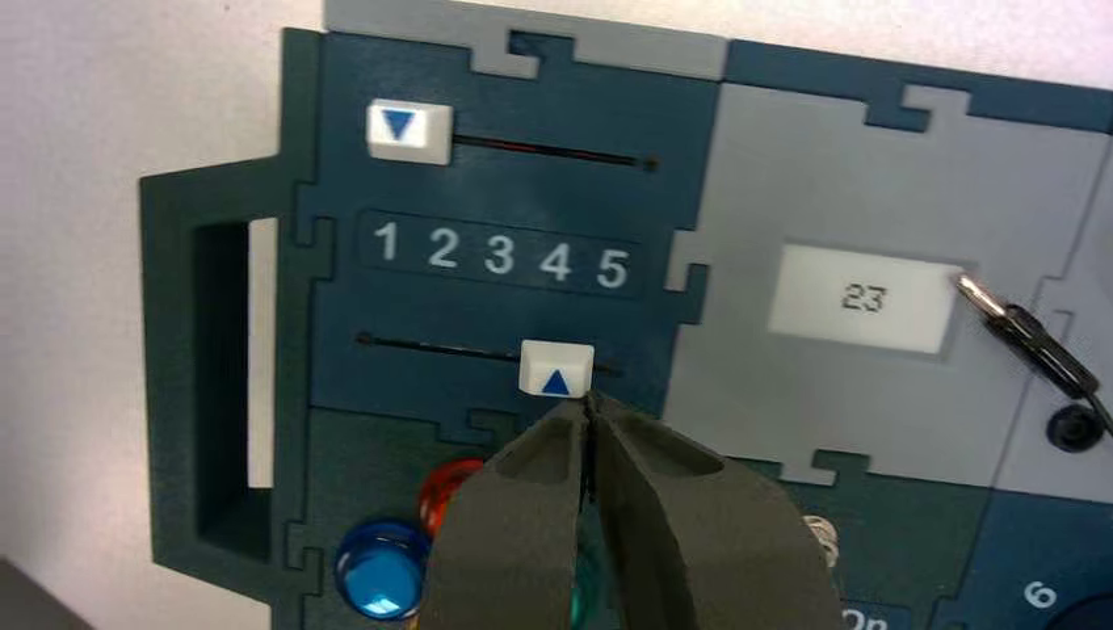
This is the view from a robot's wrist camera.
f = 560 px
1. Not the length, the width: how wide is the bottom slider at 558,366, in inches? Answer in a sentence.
Side to side, the width of the bottom slider at 558,366 is about 0.7 in.
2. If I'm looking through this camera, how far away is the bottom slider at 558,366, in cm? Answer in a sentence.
The camera is separated from the bottom slider at 558,366 by 13.9 cm.
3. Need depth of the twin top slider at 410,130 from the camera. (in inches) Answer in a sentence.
The estimated depth of the twin top slider at 410,130 from the camera is 5.0 in.
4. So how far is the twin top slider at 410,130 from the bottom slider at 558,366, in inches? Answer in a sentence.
A string stretched from the twin top slider at 410,130 to the bottom slider at 558,366 would measure 2.6 in.
